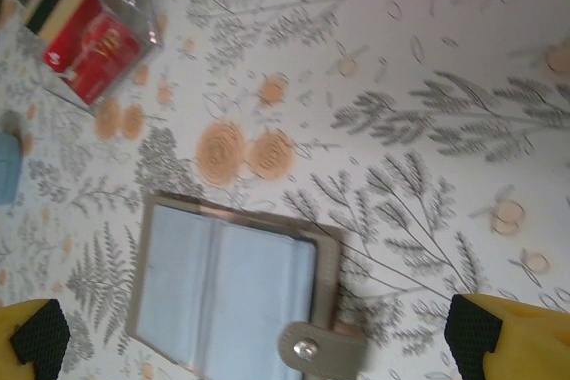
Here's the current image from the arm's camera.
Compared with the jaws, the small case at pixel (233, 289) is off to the left.
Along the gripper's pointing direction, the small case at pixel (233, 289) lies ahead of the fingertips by 4 in.
